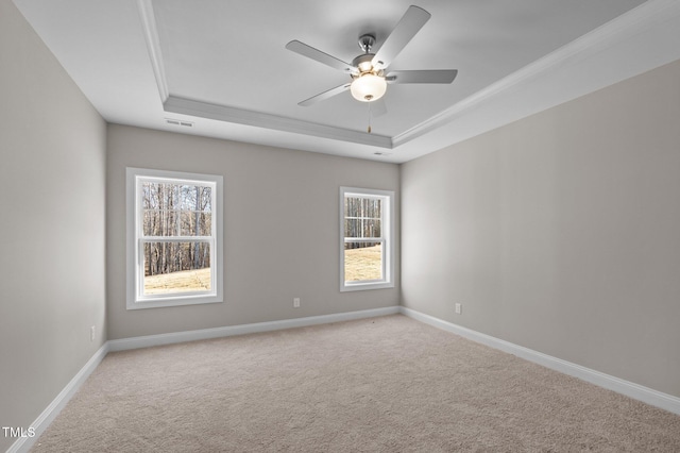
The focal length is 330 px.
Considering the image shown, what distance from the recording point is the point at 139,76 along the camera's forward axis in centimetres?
262

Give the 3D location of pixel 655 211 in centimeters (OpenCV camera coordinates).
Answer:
(237, -12, 249)

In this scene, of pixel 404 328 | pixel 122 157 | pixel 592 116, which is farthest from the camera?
pixel 404 328

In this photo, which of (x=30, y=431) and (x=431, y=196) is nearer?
(x=30, y=431)

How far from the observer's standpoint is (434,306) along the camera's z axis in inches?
184

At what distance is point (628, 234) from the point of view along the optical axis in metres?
2.63

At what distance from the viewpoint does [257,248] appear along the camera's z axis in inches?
171

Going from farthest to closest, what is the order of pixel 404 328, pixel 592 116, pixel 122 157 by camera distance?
pixel 404 328, pixel 122 157, pixel 592 116

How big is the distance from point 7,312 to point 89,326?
1.38m

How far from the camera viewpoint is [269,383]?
282 centimetres

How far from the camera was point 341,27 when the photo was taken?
7.25 ft

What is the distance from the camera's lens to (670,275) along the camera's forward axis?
7.86 ft

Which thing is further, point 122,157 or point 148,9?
point 122,157

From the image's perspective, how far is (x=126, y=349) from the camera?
3.62 metres

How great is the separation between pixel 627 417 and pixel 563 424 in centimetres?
52

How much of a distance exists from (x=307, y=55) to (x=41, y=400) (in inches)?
109

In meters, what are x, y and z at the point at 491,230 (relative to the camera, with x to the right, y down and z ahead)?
(1.76, 0.04, 3.85)

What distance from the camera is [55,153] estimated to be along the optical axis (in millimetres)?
2346

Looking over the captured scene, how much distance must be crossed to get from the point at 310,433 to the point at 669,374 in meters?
2.59

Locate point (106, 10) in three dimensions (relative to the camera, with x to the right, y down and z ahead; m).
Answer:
(-1.32, -1.22, 1.87)

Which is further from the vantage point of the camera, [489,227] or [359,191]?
[359,191]

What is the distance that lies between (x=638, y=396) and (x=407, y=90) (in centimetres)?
312

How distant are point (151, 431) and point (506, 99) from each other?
3821 millimetres
